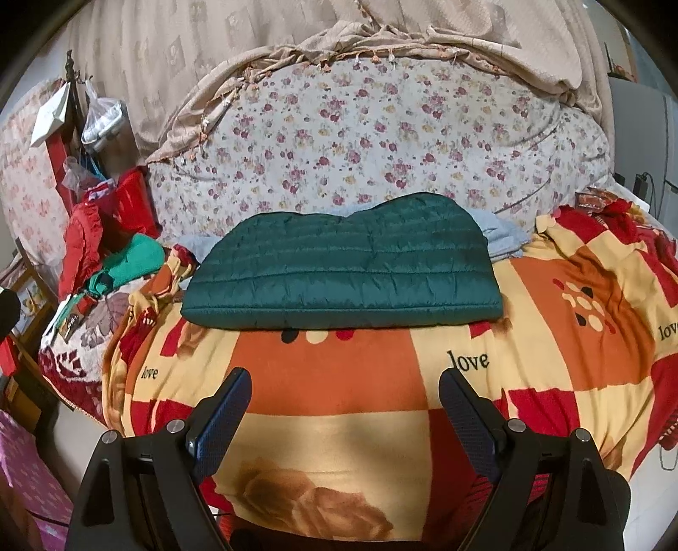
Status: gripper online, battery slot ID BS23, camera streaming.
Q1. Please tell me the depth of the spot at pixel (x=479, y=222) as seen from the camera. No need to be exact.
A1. Around 46 centimeters

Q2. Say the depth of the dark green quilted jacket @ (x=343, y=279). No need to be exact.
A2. Around 30 centimeters

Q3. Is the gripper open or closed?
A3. Open

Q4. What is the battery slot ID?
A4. BS23

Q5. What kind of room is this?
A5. A bedroom

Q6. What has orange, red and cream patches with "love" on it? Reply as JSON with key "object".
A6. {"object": "blanket"}

